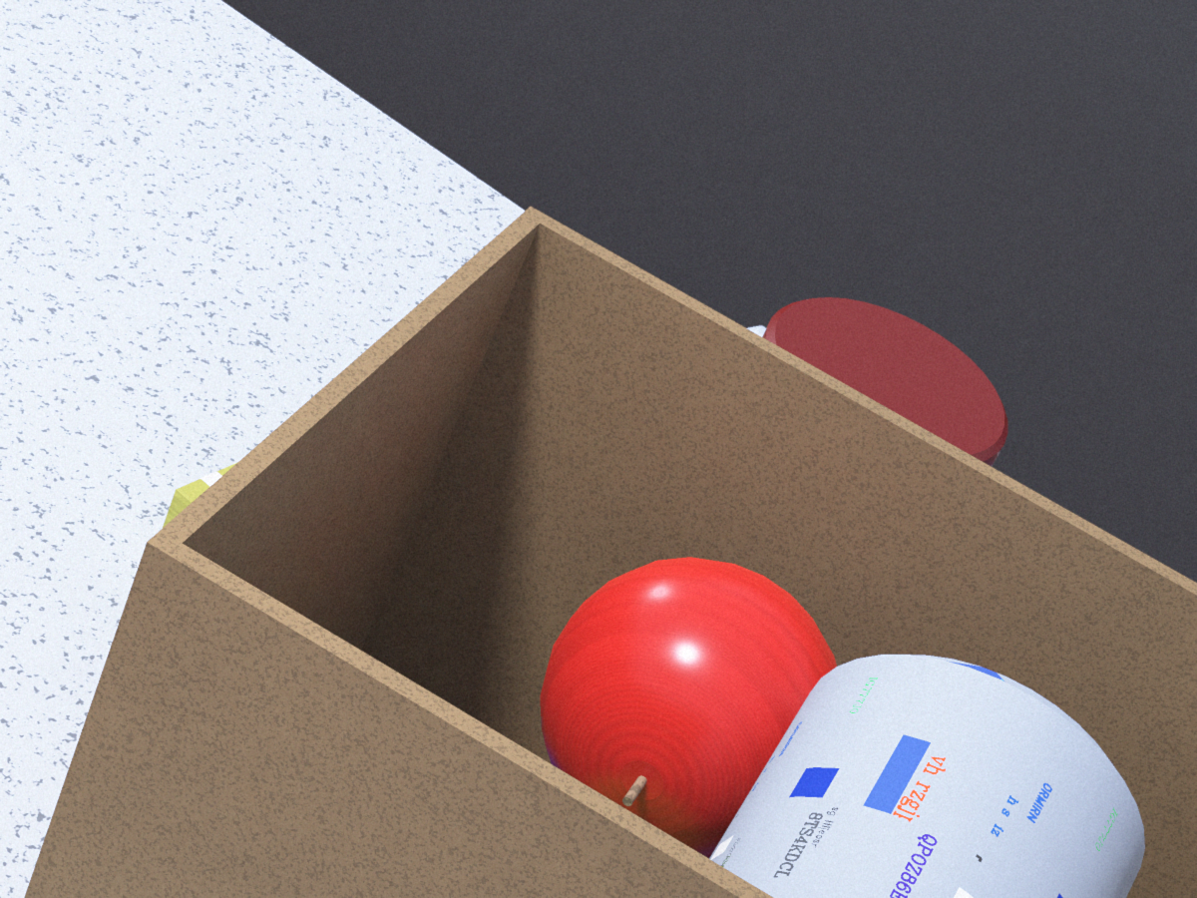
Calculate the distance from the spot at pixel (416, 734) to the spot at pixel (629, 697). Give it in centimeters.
approx. 11.1 centimetres
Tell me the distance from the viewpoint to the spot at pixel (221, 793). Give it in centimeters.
approx. 57.5 centimetres
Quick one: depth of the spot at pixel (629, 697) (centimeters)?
approx. 64.8 centimetres
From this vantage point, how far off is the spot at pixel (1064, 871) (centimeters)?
approx. 58.1 centimetres
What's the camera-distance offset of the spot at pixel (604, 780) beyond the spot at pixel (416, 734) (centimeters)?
approx. 11.0 centimetres
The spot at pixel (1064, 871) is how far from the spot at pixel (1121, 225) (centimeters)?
approx. 68.8 centimetres
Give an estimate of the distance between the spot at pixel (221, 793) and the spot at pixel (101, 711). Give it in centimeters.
approx. 3.2 centimetres
